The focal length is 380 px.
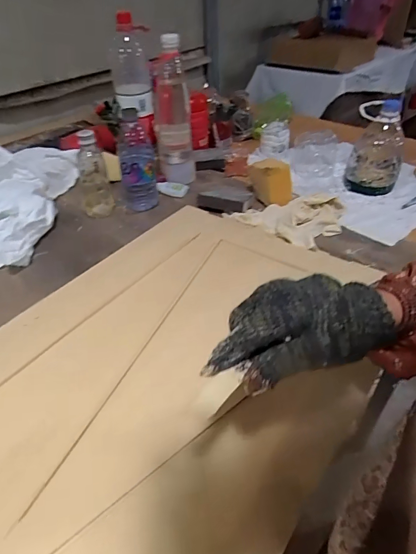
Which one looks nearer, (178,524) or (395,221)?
(178,524)

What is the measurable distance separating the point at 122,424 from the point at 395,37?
1837mm

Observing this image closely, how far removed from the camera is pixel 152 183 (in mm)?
747

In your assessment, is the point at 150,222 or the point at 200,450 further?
the point at 150,222

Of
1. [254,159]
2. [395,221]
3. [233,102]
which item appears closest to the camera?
[395,221]

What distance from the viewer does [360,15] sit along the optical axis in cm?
153.5

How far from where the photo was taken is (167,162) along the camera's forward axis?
83.9cm

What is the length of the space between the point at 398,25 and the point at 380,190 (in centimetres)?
120.8

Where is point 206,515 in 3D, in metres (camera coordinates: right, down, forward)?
(-0.002, 0.203, 0.318)

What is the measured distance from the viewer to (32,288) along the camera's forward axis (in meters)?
0.61

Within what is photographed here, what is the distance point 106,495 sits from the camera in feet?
1.19

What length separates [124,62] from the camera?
840 mm

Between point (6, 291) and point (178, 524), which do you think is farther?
point (6, 291)

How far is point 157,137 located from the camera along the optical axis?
0.88 m

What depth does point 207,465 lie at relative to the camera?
35.3cm

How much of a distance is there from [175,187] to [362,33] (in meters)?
1.18

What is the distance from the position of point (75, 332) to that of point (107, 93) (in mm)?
1055

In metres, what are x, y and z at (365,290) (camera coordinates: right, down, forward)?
(0.122, 0.011, 0.305)

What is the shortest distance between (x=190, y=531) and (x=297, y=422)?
138 mm

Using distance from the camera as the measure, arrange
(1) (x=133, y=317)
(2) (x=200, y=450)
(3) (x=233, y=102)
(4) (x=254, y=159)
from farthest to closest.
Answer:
(3) (x=233, y=102) → (4) (x=254, y=159) → (1) (x=133, y=317) → (2) (x=200, y=450)

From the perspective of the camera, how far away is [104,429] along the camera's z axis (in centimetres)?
40.1

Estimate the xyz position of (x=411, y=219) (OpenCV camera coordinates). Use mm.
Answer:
(369, -105, 721)

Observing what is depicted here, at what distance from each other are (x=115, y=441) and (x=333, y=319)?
269 mm
